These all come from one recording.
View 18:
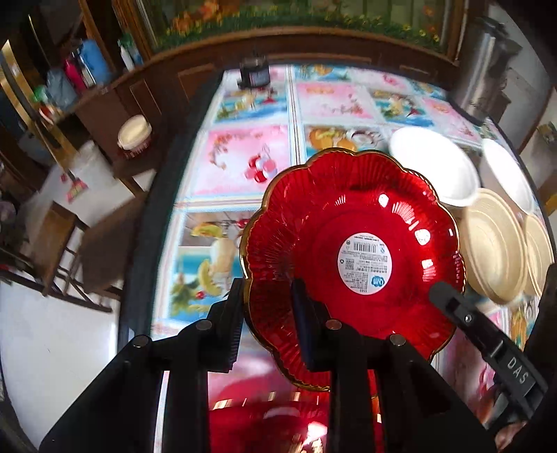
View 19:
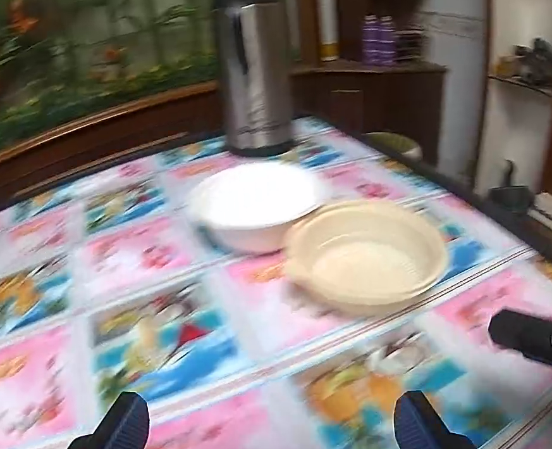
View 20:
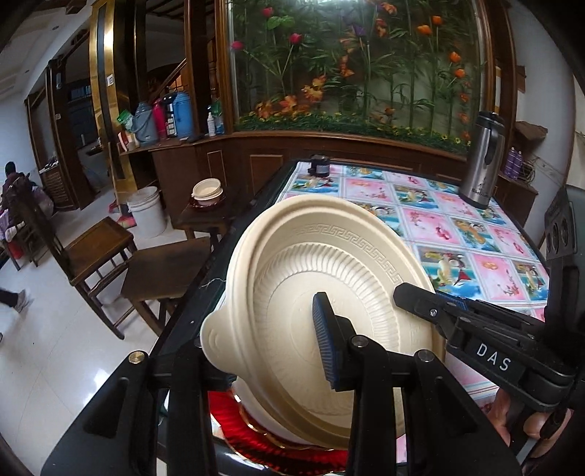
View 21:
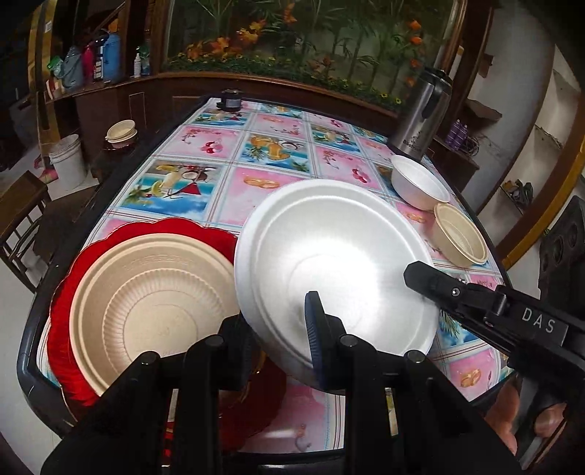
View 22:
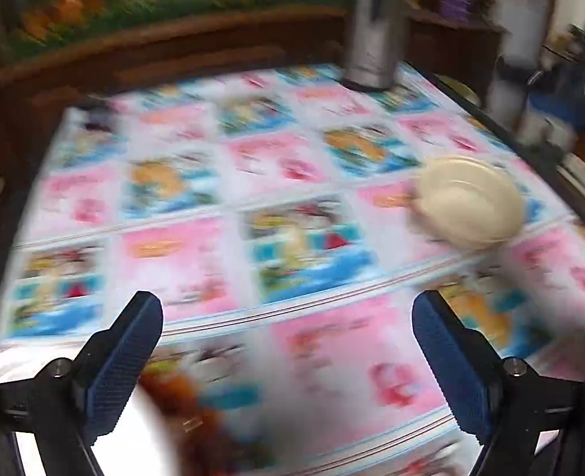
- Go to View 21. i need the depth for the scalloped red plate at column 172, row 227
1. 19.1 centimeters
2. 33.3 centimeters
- 1. 19.1 centimeters
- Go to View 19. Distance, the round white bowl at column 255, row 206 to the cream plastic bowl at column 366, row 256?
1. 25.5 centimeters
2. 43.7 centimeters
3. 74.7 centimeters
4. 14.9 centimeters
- 4. 14.9 centimeters
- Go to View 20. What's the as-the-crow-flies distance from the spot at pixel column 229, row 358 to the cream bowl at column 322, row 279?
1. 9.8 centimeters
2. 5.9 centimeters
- 1. 9.8 centimeters
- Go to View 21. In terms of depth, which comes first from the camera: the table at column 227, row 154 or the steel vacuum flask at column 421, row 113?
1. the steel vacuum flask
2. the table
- 2. the table
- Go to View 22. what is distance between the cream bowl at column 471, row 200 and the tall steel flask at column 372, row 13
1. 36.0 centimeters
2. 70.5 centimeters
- 1. 36.0 centimeters
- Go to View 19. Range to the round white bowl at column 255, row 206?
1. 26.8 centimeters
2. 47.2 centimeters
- 2. 47.2 centimeters
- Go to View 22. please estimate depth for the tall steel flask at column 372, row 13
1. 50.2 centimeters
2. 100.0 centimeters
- 1. 50.2 centimeters
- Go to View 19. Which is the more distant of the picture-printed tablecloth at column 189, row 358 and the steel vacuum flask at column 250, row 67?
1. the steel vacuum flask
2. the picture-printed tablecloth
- 1. the steel vacuum flask
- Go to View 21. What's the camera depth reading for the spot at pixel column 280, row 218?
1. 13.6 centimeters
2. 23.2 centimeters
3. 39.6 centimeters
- 1. 13.6 centimeters
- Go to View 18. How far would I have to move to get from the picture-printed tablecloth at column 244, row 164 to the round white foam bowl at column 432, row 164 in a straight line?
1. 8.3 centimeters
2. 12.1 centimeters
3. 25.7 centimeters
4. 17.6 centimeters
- 3. 25.7 centimeters
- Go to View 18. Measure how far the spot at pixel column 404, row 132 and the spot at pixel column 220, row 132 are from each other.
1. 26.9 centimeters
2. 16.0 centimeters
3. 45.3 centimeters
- 1. 26.9 centimeters
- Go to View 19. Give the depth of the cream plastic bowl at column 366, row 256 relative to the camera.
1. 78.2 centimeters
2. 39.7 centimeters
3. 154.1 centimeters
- 2. 39.7 centimeters
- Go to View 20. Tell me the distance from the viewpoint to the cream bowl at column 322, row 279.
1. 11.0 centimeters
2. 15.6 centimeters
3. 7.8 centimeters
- 2. 15.6 centimeters
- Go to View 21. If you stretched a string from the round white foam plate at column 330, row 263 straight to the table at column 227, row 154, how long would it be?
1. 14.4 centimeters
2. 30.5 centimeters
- 2. 30.5 centimeters
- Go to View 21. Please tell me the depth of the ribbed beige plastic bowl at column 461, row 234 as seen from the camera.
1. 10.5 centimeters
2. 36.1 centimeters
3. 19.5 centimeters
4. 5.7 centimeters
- 2. 36.1 centimeters
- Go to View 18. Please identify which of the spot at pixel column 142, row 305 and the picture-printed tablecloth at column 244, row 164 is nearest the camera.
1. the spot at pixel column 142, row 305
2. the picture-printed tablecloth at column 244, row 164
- 1. the spot at pixel column 142, row 305
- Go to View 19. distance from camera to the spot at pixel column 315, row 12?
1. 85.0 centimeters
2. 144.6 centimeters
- 2. 144.6 centimeters
